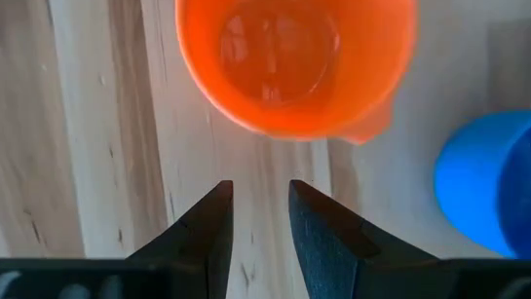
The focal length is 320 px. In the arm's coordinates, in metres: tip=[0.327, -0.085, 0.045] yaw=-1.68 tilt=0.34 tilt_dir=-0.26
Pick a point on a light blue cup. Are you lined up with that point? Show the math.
Light blue cup: at (490, 167)
Going straight down, the gripper lands at: (249, 176)
Gap right in the picture ≈ 0.097 m
Gap up in the picture ≈ 0.008 m
Picture right, in the arm's axes = (cos(yaw), sin(yaw)) = (cos(-1.68), sin(-1.68)) = (-0.109, -0.994)
Picture up, in the arm's axes = (-sin(yaw), cos(yaw)) = (0.994, -0.109)
Move = gap right * picture right + gap up * picture up = 0.097 * (-0.109, -0.994) + 0.008 * (0.994, -0.109) = (-0.003, -0.097) m
New position = tip + move = (0.327, -0.085) + (-0.003, -0.097) = (0.324, -0.182) m
Distance to move = sqrt((-0.003)^2 + (-0.097)^2) = 0.097 m
Lined up (within 0.02 m)? 0.097 >= 0.02, so no
